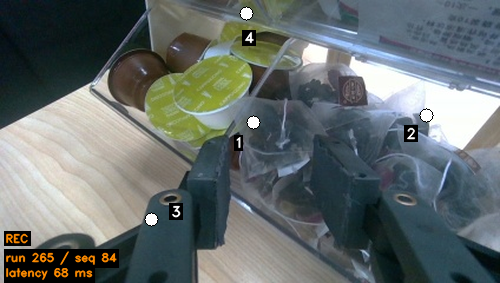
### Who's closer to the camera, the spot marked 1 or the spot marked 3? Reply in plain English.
The spot marked 3, it seems.

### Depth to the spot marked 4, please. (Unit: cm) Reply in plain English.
Close to 14.8 centimetres.

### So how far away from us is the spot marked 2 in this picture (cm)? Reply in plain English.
It's about 15.0 centimetres away.

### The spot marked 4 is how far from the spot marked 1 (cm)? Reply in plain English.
Close to 6.3 centimetres.

